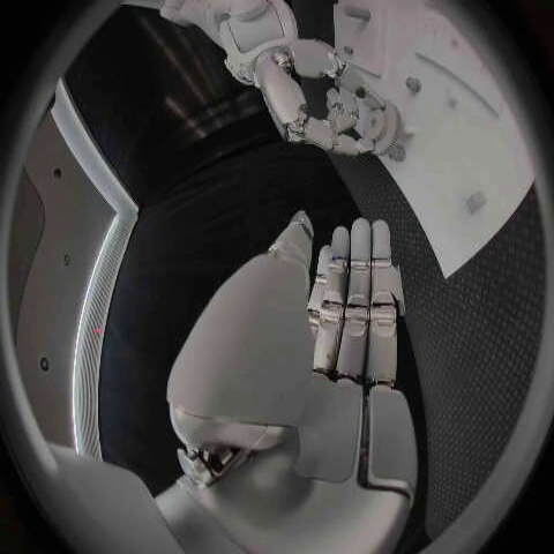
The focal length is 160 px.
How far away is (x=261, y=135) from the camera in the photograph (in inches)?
53.47

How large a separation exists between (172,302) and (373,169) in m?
0.984

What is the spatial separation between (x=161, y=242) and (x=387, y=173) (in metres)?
1.384

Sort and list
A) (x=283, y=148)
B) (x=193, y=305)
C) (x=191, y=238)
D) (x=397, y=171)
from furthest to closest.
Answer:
(x=283, y=148) > (x=191, y=238) > (x=193, y=305) > (x=397, y=171)

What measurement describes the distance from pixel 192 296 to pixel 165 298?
0.721 feet

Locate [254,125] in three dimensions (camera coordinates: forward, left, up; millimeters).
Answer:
(1278, 255, 1203)

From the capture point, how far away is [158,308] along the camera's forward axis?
761 mm

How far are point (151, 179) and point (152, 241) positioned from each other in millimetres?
756

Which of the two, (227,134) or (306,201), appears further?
(227,134)

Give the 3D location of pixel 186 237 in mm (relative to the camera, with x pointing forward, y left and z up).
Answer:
(962, 649, 216)

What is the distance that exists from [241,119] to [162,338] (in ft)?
5.279

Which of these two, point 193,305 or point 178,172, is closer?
point 193,305

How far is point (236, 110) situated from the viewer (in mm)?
1138

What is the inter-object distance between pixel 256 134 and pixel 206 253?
1.171m

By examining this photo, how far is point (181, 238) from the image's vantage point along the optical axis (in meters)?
0.970

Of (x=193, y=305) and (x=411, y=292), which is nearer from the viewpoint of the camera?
(x=411, y=292)

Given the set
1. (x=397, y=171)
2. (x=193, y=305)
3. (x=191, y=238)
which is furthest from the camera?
(x=191, y=238)

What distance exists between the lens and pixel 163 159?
1206mm

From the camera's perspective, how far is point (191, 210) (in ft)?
3.583

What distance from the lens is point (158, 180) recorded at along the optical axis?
131.3cm

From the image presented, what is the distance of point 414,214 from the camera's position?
0.171 metres

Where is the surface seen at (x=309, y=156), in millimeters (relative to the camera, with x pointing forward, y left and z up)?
(1122, -242, 777)

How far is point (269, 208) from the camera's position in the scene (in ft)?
2.996
